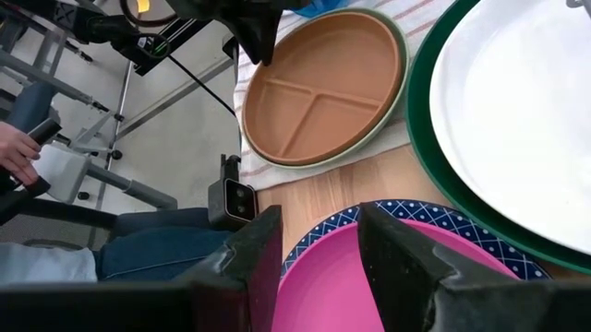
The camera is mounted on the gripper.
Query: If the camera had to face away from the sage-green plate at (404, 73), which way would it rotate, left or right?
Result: Left
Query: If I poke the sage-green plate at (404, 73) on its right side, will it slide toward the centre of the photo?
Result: Yes
